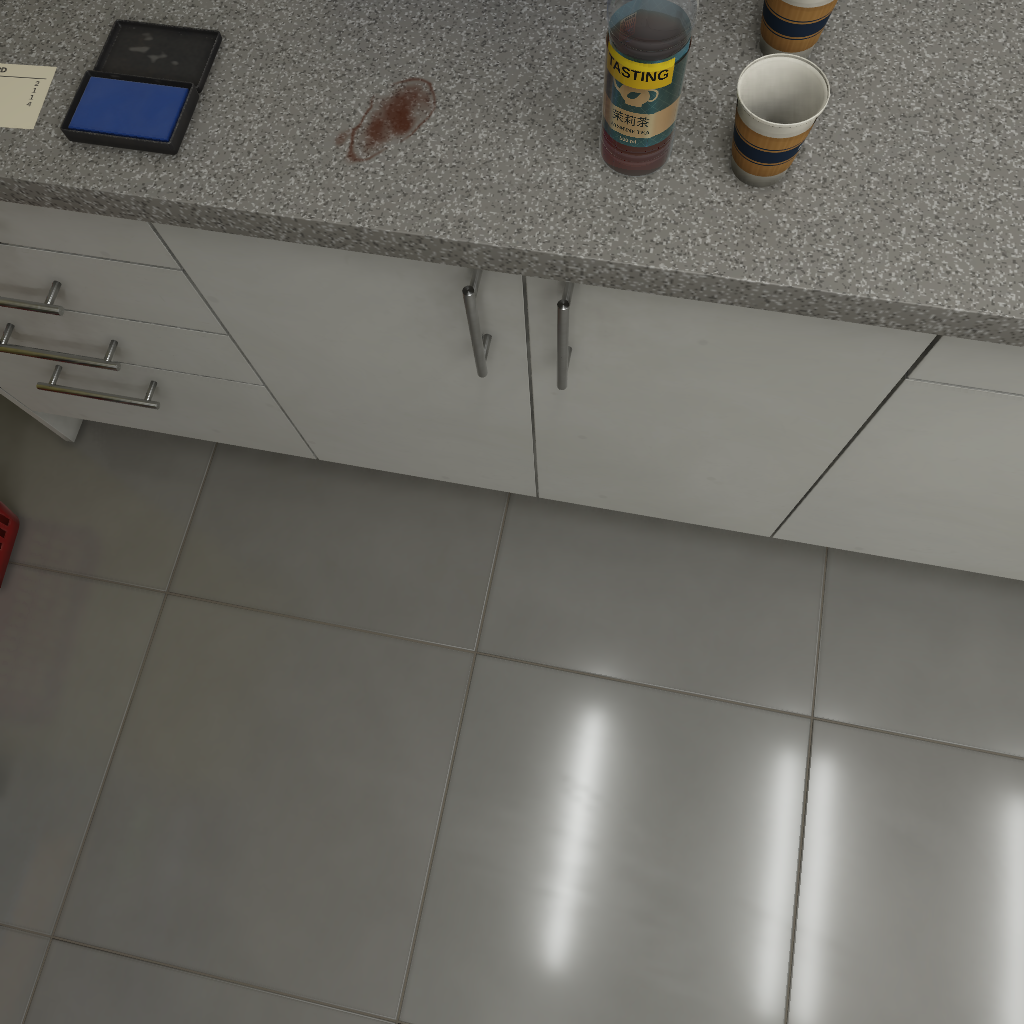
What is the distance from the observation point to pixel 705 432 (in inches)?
42.74

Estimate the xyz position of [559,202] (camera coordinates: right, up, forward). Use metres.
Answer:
(0.042, 0.273, 0.740)

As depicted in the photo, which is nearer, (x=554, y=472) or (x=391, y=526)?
(x=554, y=472)

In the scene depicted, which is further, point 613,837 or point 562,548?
point 562,548

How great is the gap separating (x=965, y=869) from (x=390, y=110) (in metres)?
1.418

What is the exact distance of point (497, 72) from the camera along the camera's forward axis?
0.791 metres

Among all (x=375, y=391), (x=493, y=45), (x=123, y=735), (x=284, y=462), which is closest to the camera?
(x=493, y=45)

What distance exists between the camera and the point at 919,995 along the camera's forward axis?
4.338 ft

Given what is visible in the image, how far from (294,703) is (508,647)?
400mm

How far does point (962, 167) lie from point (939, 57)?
12.4 cm

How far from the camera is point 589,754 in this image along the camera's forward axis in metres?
1.463

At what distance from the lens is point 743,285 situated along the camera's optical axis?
71.3cm

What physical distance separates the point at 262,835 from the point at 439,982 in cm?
38.4

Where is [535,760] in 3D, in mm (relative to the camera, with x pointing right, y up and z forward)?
(41, -434, 1464)

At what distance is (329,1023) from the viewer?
1.350 meters

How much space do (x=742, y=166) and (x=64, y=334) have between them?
965 mm

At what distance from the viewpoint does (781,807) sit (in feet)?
4.660

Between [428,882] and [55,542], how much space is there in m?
0.966

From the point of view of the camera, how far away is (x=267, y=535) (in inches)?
63.85

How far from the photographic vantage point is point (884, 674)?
1482mm

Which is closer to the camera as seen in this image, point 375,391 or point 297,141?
point 297,141

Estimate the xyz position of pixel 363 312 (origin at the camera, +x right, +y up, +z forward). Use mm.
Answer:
(-171, 230, 967)

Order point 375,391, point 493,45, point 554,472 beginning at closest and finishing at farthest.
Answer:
point 493,45, point 375,391, point 554,472
